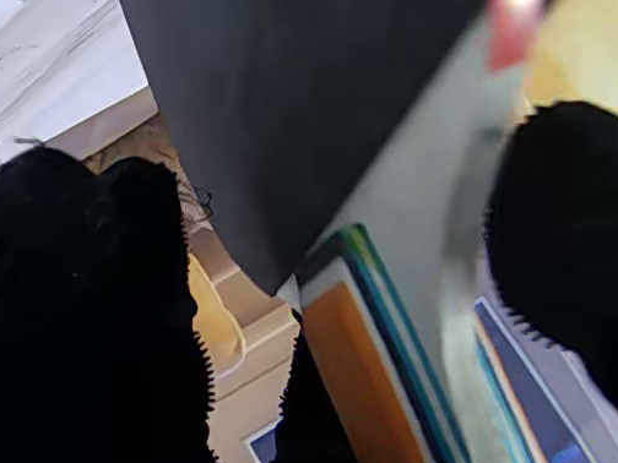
Estimate the distance from the camera to pixel (350, 191). Say it as you would aloud.
=> Eight centimetres.
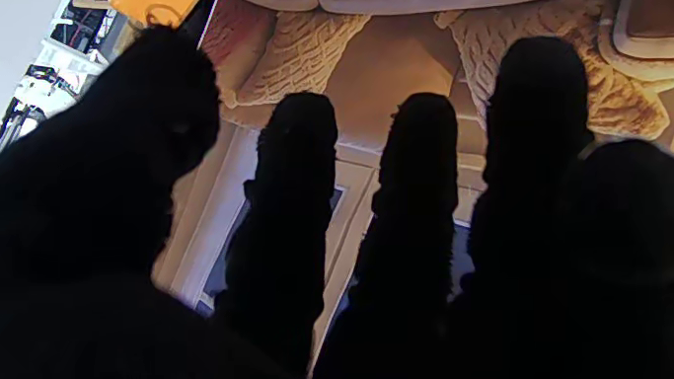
Estimate the distance from the camera to pixel (258, 92). Say it as you would aloud.
=> Ninety-two centimetres.
